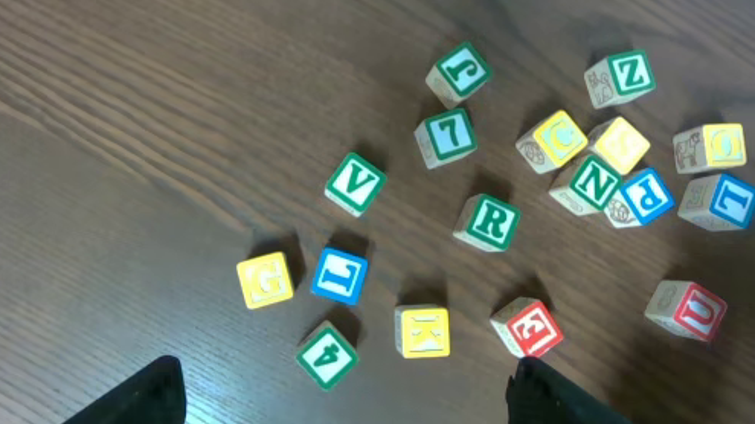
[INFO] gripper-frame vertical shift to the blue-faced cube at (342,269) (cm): 10.1 down
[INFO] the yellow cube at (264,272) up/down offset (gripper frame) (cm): 10.1 down
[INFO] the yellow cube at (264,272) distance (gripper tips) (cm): 22.5
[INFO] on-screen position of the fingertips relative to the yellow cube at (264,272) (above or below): below
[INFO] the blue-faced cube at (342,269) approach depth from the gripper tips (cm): 19.8
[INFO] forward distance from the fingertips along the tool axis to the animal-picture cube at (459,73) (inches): 10.7
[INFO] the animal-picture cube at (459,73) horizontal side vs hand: right
